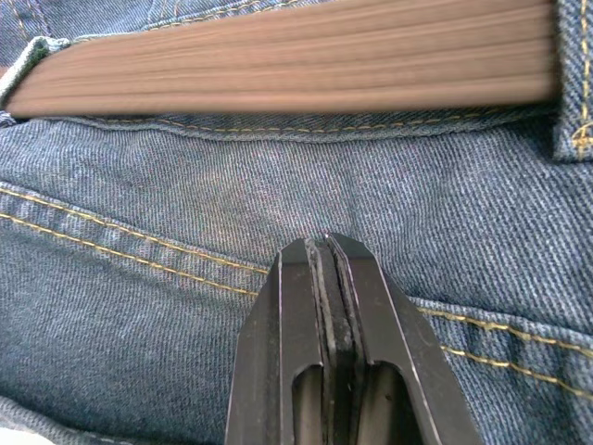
<question>Less than 50 mm between the lens and the point at [107, 330]?</question>
<answer>No.</answer>
<question>I need to know if the point at [522, 138] is closer than 40 mm to the camera.</question>
<answer>No.</answer>
<question>delta depth the point at [281, 100] vs the point at [321, 422]? (Unit: mm)</question>
<answer>39 mm.</answer>
<question>Identify the one closer to the camera: the point at [412, 320] or the point at [50, 260].</question>
<answer>The point at [412, 320].</answer>
<question>What is the direct line distance between the point at [107, 330] and the point at [321, 422]? (Unit: mm)</question>
<answer>72 mm.</answer>
<question>Find the distance between the point at [386, 220] and the camera. (Unit: mm)</question>
<answer>95 mm.</answer>
<question>what's the real distance the point at [281, 100] to the point at [386, 220]
(Unit: mm)</question>
<answer>43 mm.</answer>
<question>Give me the direct distance from the point at [50, 260] to the point at [412, 320]. (Unit: mm)</question>
<answer>109 mm.</answer>
